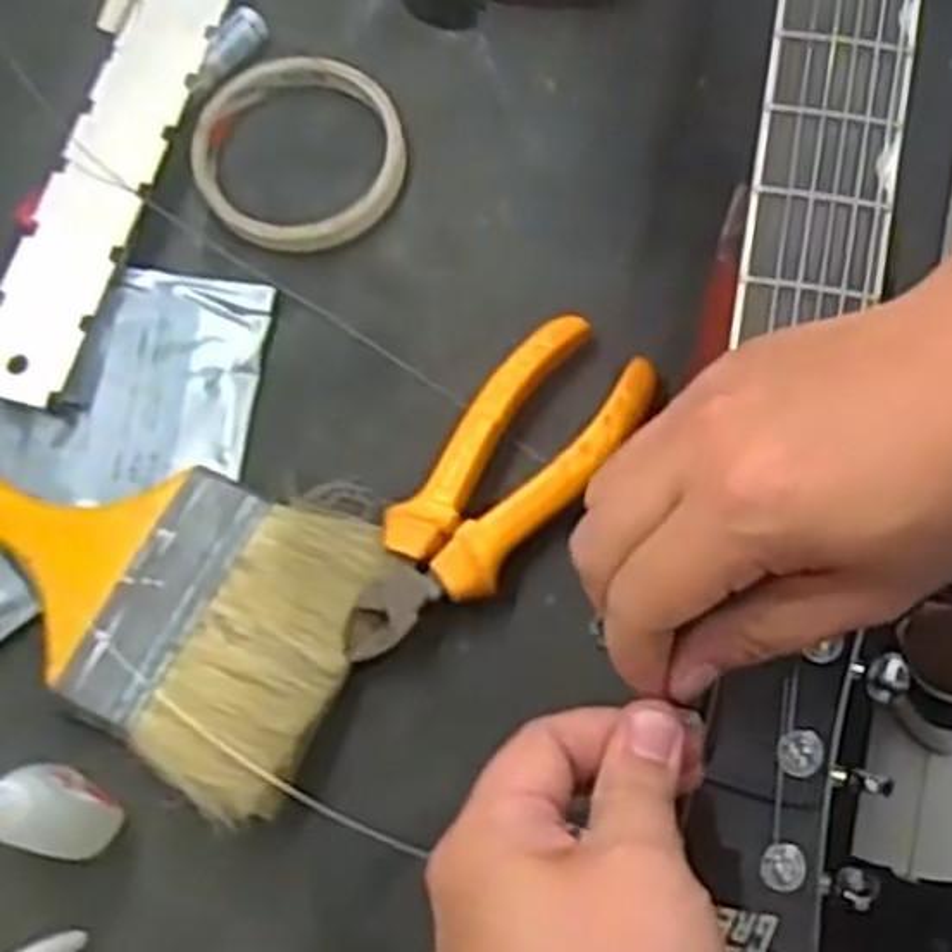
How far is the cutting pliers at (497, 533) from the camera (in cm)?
47.2
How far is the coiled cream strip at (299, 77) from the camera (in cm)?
51.8
